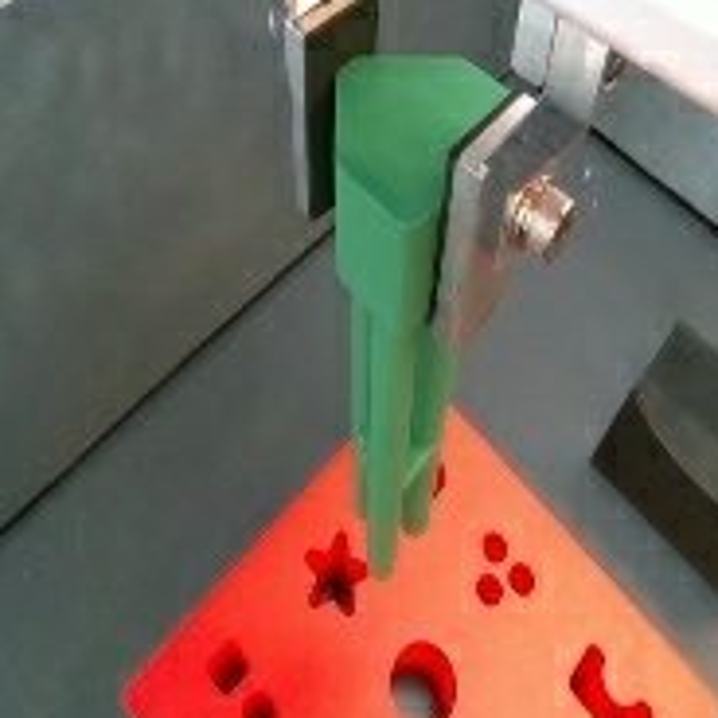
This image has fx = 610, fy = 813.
Comparing how far pixel column 294, row 17 and the red block at column 415, row 665 are from the camera, the nearer is pixel column 294, row 17.
Comparing how far pixel column 72, row 454 and pixel column 548, row 673 are from the camera, the nearer is pixel column 548, row 673.
Comparing how far pixel column 193, row 501 and pixel column 360, row 181 are from the camera, the nearer is pixel column 360, row 181.
